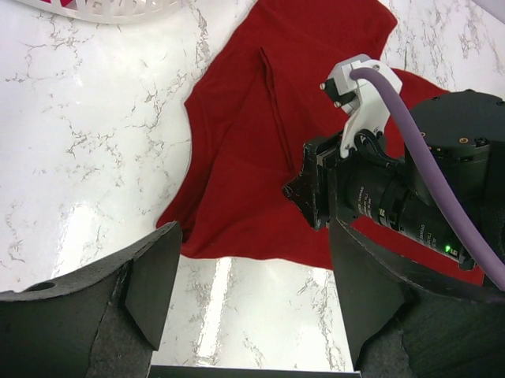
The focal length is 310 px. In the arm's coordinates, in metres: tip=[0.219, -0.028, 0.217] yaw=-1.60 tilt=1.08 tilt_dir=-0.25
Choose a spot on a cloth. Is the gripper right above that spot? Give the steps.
Cloth: at (258, 104)
Where the gripper would land: (181, 235)
Offset right in the image: about 0.087 m
Offset up in the image: about 0.163 m
Image right, in the arm's axes = (cos(yaw), sin(yaw)) = (cos(-1.60), sin(-1.60)) = (-0.029, -1.000)
Image up, in the arm's axes = (-sin(yaw), cos(yaw)) = (1.000, -0.029)
Move = offset right * image right + offset up * image up = 0.087 * (-0.029, -1.000) + 0.163 * (1.000, -0.029) = (0.160, -0.092) m
Goal = tip + move = (0.219, -0.028) + (0.160, -0.092) = (0.379, -0.120) m
Distance to move = sqrt(0.160^2 + (-0.092)^2) = 0.185 m
Lined up (within 0.02 m)? 0.185 >= 0.02, so no
